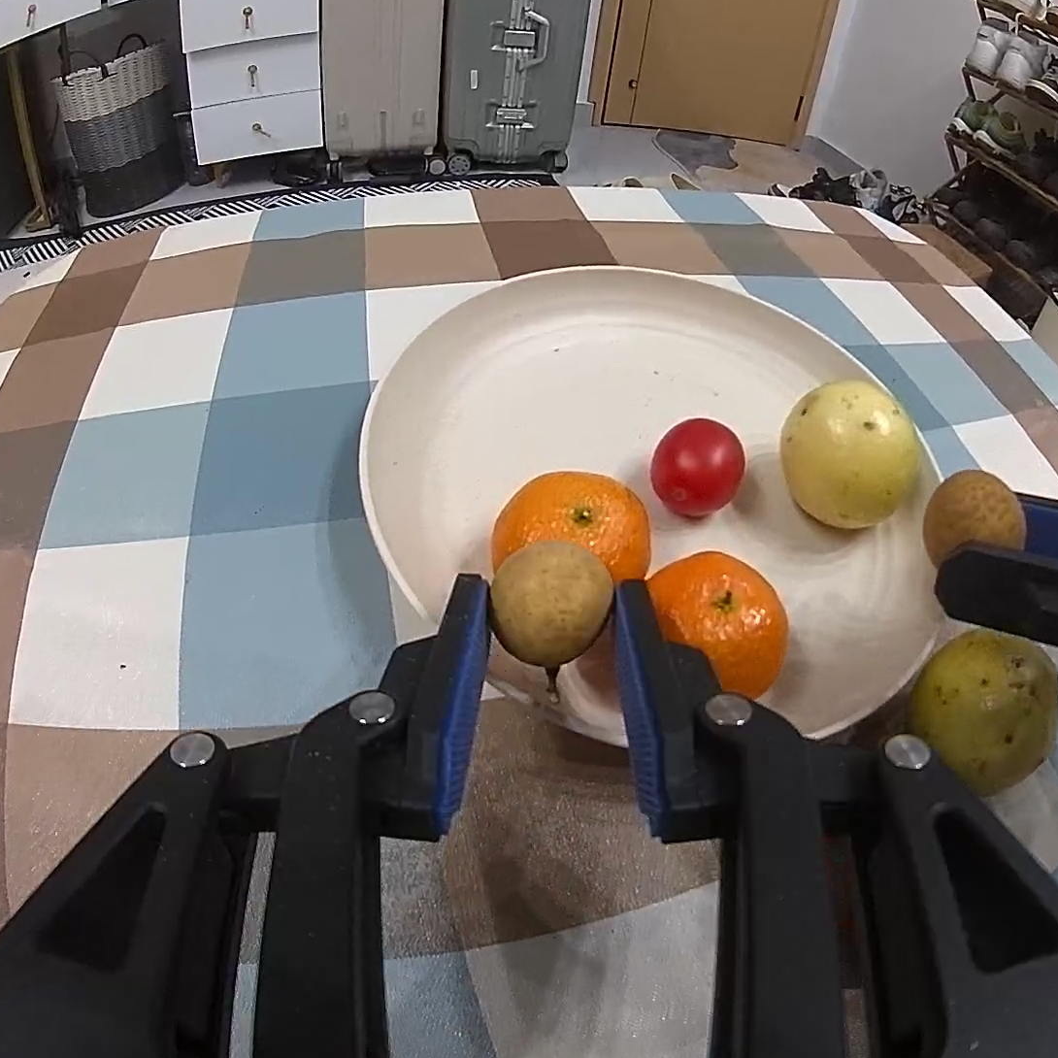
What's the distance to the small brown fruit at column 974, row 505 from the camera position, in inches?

4.5 in

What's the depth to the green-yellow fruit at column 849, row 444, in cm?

16.2 cm

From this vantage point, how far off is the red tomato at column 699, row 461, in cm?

17.4 cm

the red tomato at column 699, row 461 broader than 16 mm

Yep

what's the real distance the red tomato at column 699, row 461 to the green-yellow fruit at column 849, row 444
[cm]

4.7 cm

